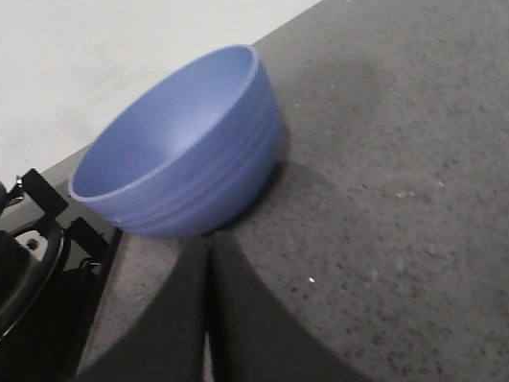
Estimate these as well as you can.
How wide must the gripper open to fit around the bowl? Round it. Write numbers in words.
Twelve centimetres.
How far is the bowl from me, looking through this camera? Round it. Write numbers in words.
Twenty-three centimetres.
